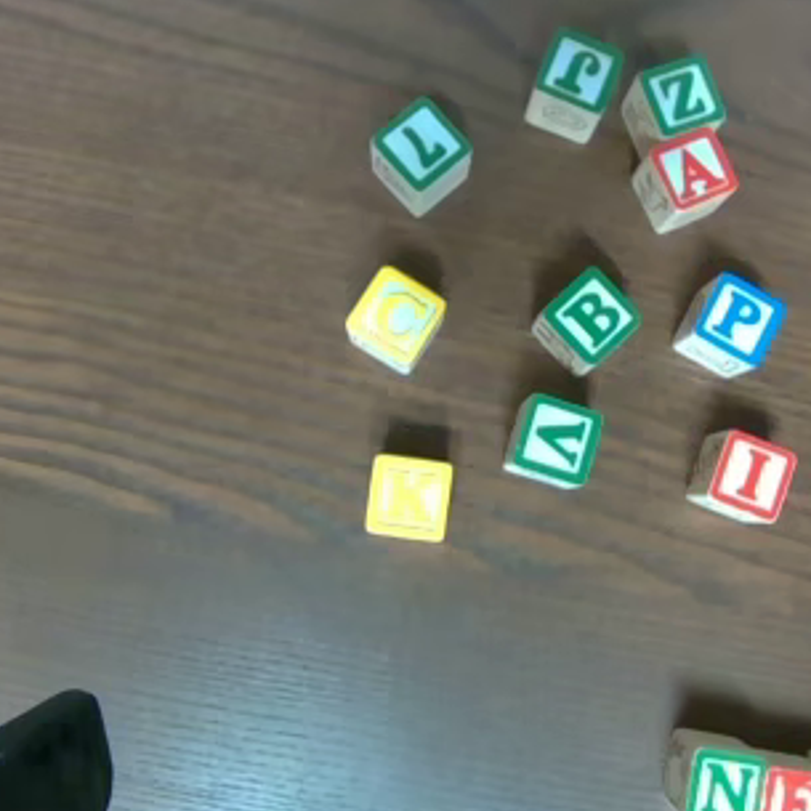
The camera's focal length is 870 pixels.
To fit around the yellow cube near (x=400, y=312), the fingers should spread 0.032 meters.
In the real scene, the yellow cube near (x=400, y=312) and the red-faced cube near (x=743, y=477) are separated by 0.150 meters, point to point.
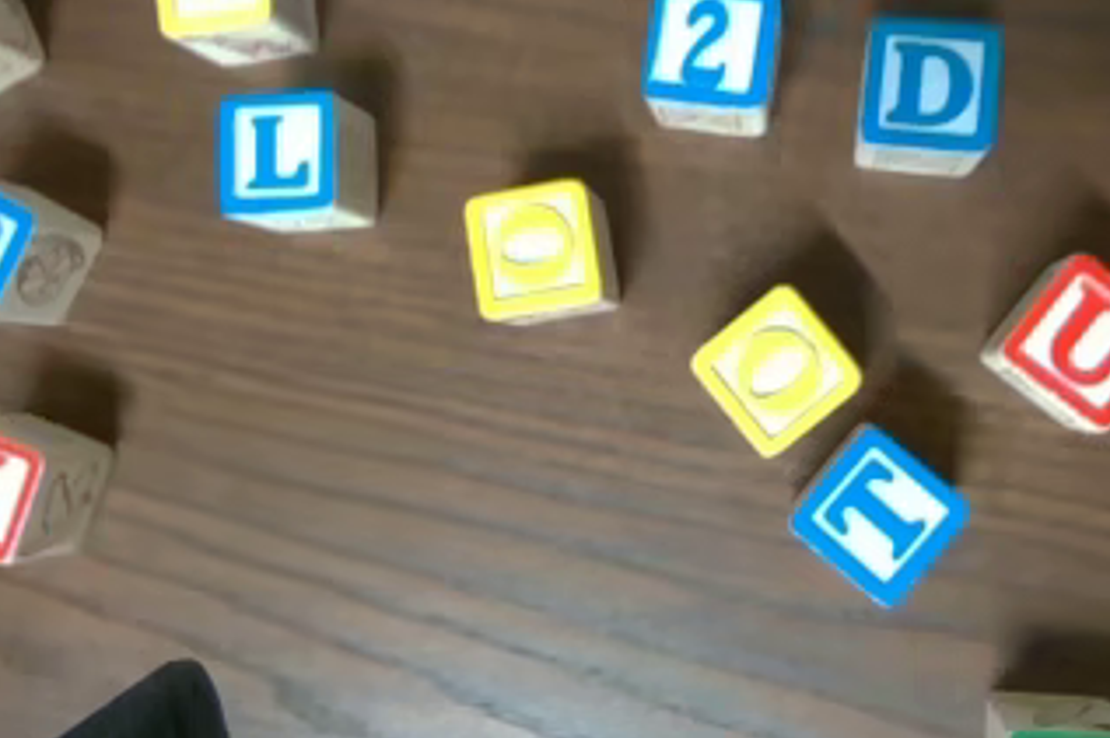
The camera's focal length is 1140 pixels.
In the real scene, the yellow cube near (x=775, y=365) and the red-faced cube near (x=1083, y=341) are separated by 0.069 meters, point to point.
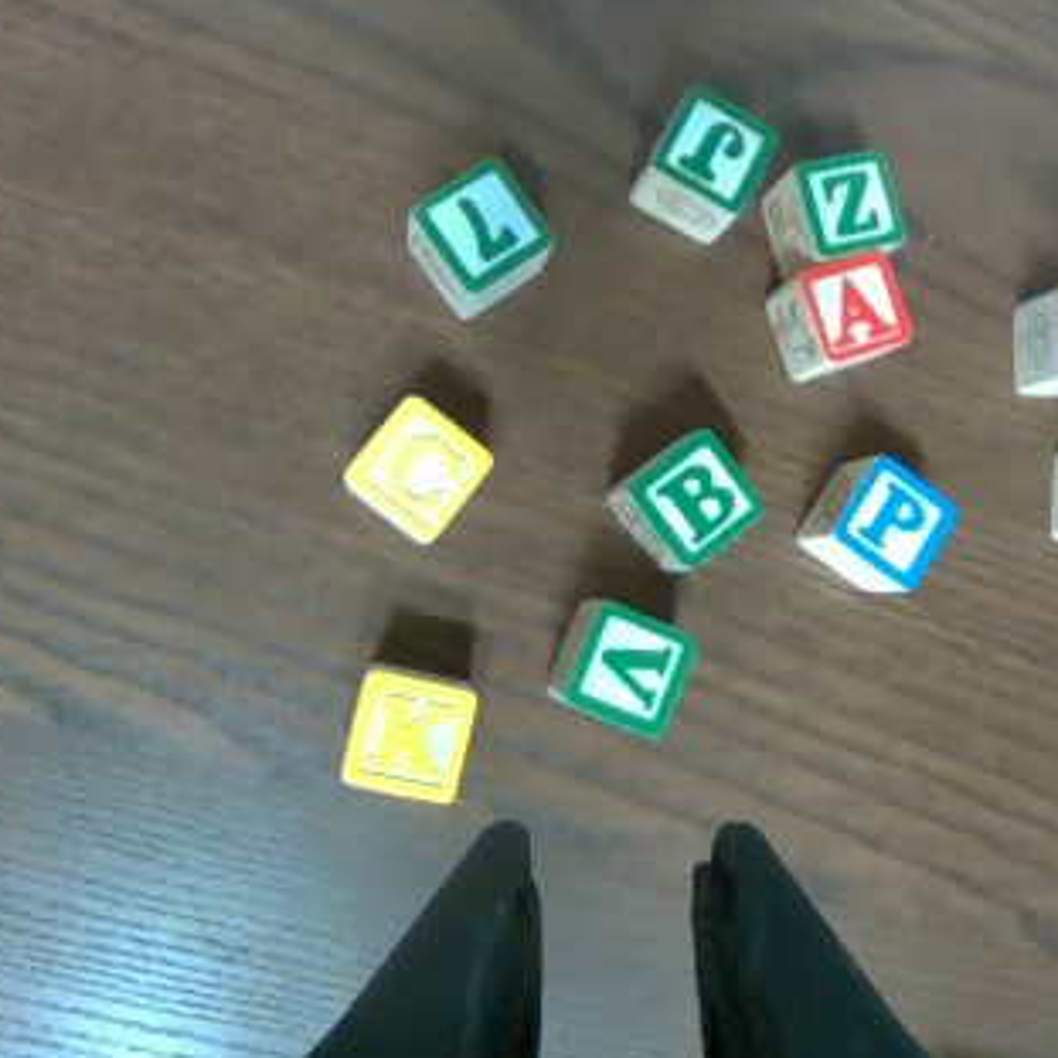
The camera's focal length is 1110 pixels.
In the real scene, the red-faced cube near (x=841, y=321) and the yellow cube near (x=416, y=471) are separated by 0.131 meters, point to point.
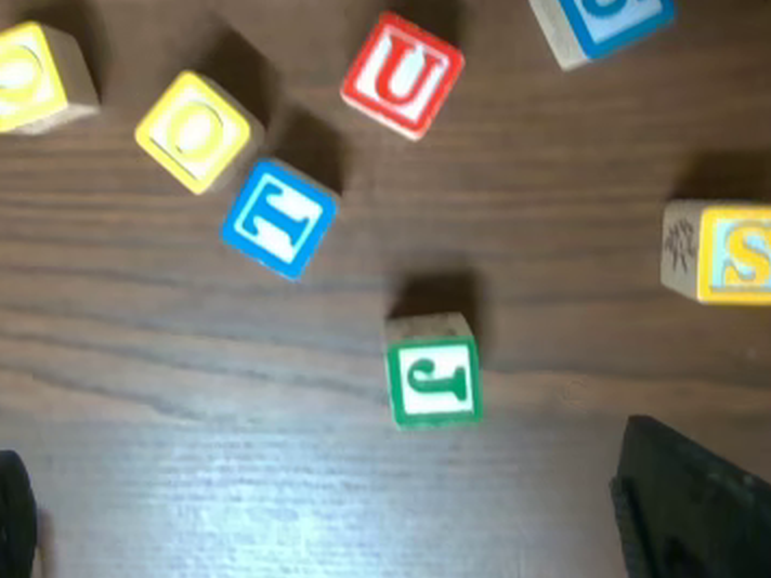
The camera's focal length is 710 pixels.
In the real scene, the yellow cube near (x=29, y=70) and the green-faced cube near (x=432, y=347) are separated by 0.164 meters, point to point.
